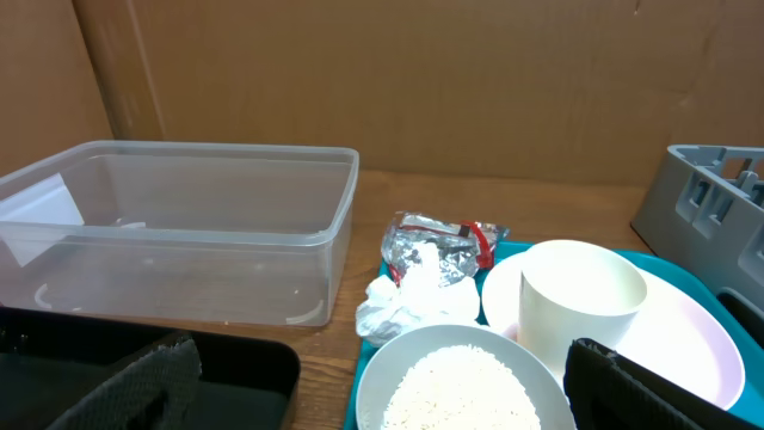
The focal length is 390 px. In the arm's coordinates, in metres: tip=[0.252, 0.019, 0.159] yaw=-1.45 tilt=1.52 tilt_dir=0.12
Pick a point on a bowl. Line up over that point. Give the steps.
Bowl: at (396, 357)
Going straight down, the gripper lands: below the image
Error right in the image ≈ 0.014 m
Error up in the image ≈ 0.114 m
Image right, in the arm's axes = (cos(yaw), sin(yaw)) = (cos(-1.45), sin(-1.45)) = (0.121, -0.993)
Image up, in the arm's axes = (-sin(yaw), cos(yaw)) = (0.993, 0.121)
Move = error right × image right + error up × image up = 0.014 × (0.121, -0.993) + 0.114 × (0.993, 0.121) = (0.115, 0.000) m
New position = tip + move = (0.252, 0.019) + (0.115, 0.000) = (0.367, 0.019) m
Distance to move = √(0.115² + 0.000²) = 0.115 m
Lined up before the move (within 0.02 m)? 0.115 ≥ 0.02, so no
